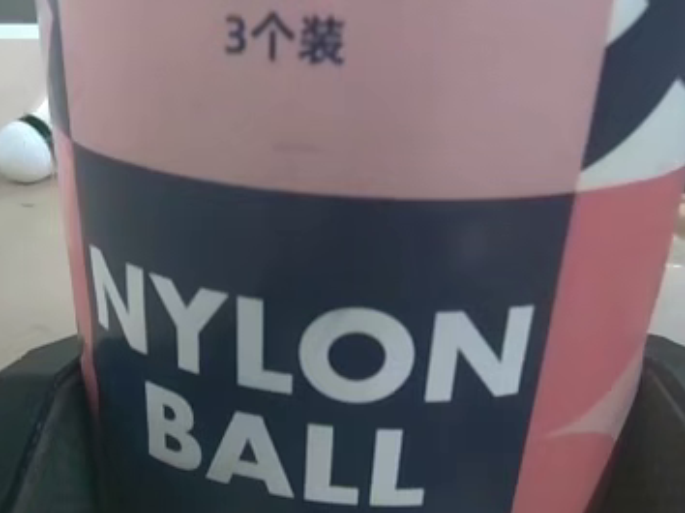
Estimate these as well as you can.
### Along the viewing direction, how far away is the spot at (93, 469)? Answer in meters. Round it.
0.08

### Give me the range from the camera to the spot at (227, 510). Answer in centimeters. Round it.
6

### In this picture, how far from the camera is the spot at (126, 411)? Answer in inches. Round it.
3

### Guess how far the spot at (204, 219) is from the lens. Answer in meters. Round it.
0.06

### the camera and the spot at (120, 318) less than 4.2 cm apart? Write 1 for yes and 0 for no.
0

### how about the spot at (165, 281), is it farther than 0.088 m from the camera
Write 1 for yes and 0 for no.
0

